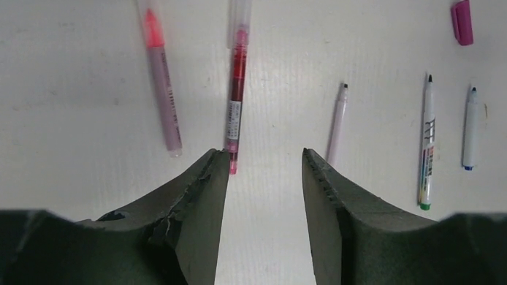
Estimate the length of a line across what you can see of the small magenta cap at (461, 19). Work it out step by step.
True size ≈ 4.0 cm
Opposite edges: (459, 2), (464, 45)
Apparent size = √((464 - 459)² + (45 - 2)²) = 43 px
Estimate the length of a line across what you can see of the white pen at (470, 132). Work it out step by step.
True size ≈ 8.8 cm
Opposite edges: (468, 170), (473, 87)
Apparent size = √((473 - 468)² + (170 - 87)²) = 83 px
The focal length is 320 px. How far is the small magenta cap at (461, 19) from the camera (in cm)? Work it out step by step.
Depth = focal length · true size / apparent size = 320 · 4.0 / 43 = 29.8 cm
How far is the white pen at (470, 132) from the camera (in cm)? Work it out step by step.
Depth = focal length · true size / apparent size = 320 · 8.8 / 83 = 33.9 cm
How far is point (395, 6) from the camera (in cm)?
27.7
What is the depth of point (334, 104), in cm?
27.5
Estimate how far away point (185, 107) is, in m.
0.239
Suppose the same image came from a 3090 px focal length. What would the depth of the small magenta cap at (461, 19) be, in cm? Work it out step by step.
Depth = focal length · true size / apparent size = 3090 · 4.0 / 43 = 287.4 cm
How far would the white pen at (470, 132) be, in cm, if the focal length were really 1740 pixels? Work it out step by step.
Depth = focal length · true size / apparent size = 1740 · 8.8 / 83 = 184.5 cm
